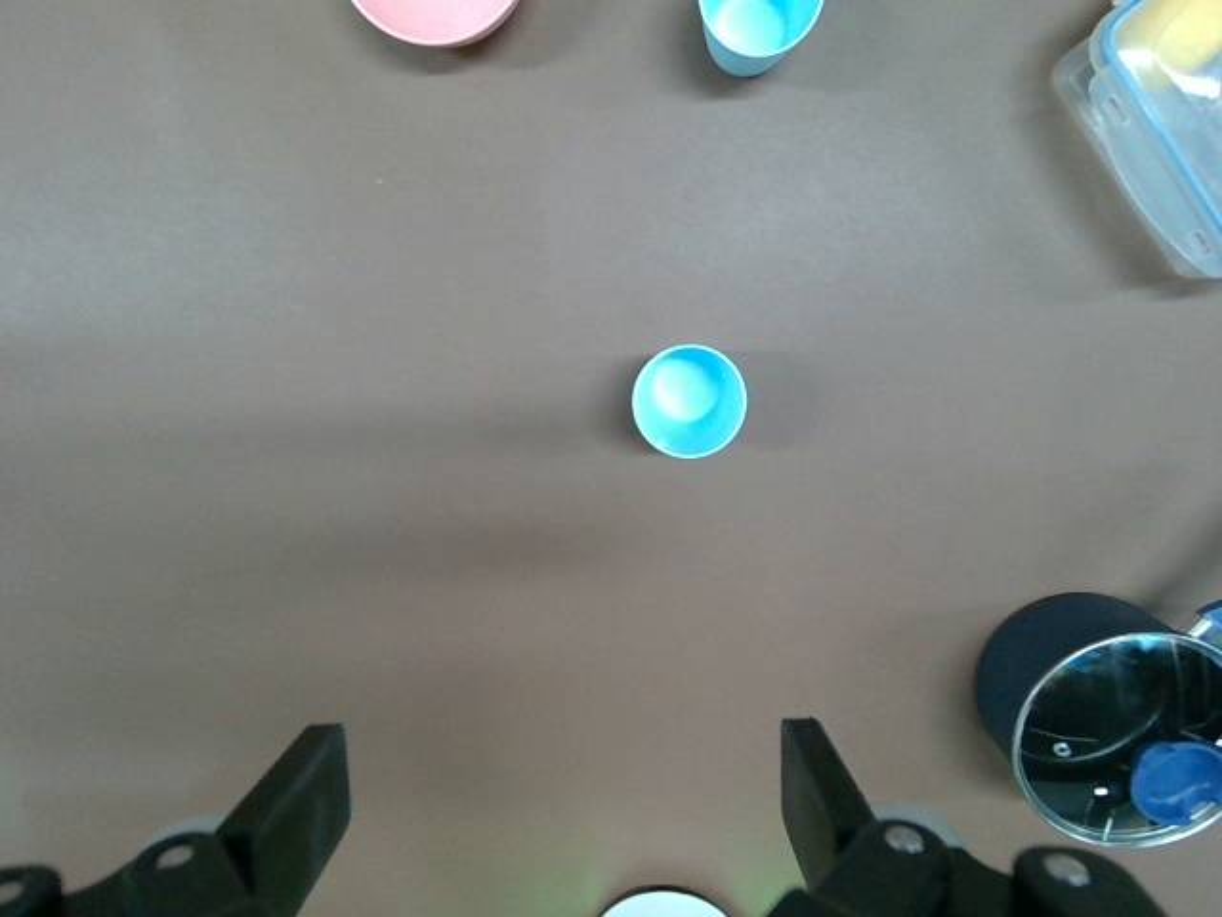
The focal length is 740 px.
<question>Check whether the width of the sky-blue cup at (x=690, y=392) is under 50mm. Write 1 for yes and 0 for no.</question>
<answer>0</answer>
